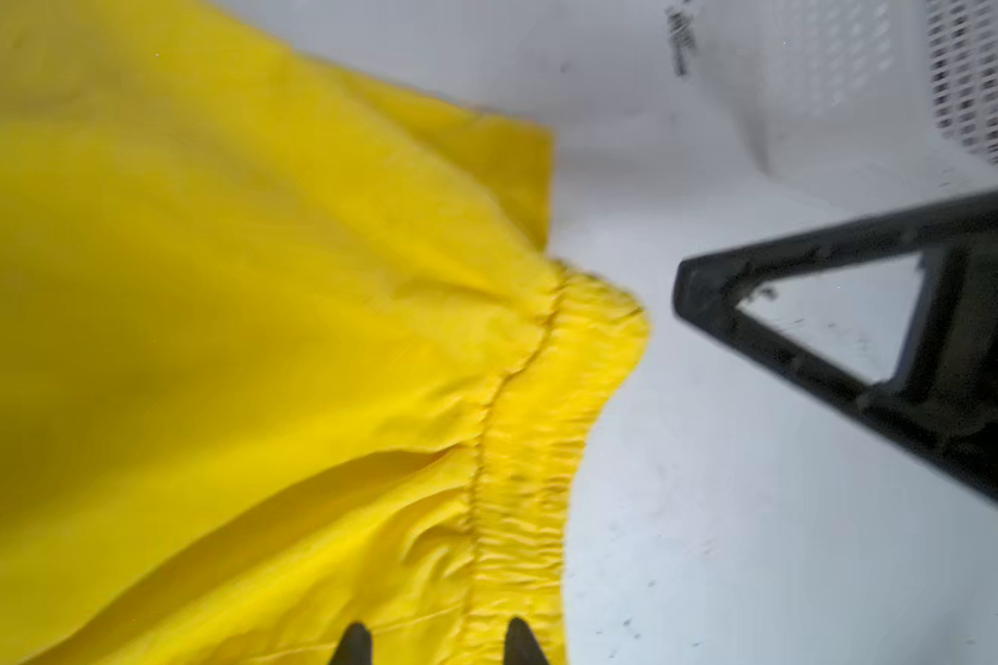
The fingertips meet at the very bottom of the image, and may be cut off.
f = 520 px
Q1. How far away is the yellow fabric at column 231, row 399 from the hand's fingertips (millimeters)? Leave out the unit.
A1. 118

